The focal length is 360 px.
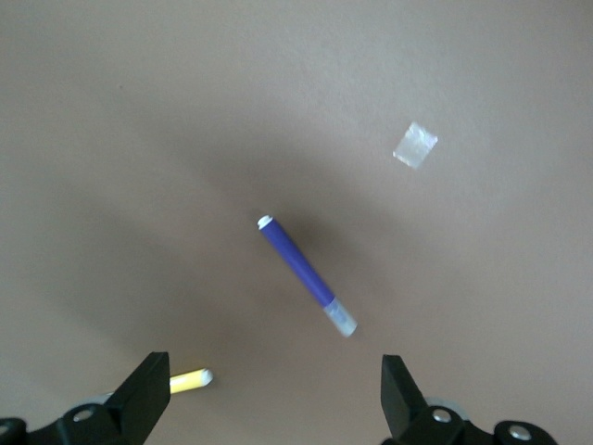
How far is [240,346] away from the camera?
358mm

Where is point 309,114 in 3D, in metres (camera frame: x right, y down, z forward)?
(0.008, -0.091, 0.291)

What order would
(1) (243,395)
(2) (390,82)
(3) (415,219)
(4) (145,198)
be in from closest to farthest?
(2) (390,82) < (3) (415,219) < (4) (145,198) < (1) (243,395)

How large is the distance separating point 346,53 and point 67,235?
30.7cm

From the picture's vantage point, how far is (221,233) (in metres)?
0.33

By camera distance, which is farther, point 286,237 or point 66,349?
point 66,349

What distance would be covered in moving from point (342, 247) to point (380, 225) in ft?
0.13

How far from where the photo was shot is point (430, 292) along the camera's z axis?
32.0cm

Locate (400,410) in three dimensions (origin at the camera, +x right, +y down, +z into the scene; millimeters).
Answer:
(34, 62, 120)

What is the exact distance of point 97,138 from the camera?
1.040 ft

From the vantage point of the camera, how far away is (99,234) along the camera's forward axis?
34.2 centimetres

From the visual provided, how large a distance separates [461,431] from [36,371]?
1.516 feet

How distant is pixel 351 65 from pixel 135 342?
0.34 m

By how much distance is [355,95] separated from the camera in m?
0.28

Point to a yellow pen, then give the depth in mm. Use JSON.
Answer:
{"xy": [190, 380], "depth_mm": 364}

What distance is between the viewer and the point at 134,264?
0.35 m

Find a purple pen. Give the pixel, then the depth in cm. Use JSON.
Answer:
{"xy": [306, 274], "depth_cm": 32.4}

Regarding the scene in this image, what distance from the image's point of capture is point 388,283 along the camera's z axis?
1.058ft

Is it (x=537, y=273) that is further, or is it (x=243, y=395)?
(x=243, y=395)
